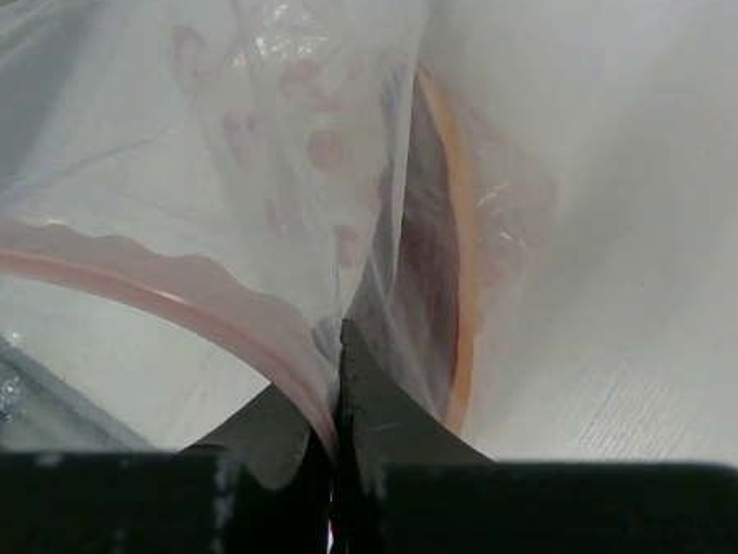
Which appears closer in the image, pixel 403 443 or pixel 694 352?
pixel 403 443

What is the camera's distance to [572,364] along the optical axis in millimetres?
379

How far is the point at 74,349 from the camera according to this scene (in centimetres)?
44.5

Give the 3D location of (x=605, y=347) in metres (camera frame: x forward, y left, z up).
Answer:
(0.376, -0.135, -0.040)

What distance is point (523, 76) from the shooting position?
1.289ft

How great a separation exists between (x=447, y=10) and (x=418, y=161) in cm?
9.6

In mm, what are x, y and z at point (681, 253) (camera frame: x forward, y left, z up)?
(370, -175, 14)

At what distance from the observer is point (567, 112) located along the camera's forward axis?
38.7 cm

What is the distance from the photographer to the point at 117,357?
1.445 feet

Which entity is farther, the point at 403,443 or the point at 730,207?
the point at 730,207

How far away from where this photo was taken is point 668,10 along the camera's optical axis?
379mm

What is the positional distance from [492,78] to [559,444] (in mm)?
223

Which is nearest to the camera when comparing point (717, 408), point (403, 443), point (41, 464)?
point (41, 464)

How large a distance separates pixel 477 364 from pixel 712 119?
19.1 centimetres

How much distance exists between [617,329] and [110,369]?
1.092ft

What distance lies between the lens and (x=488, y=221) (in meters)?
0.393

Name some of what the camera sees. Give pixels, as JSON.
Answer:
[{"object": "pinkish zipper", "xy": [132, 281]}, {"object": "clear bag", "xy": [214, 112]}]

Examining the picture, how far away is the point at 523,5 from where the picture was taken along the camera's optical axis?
0.395 metres
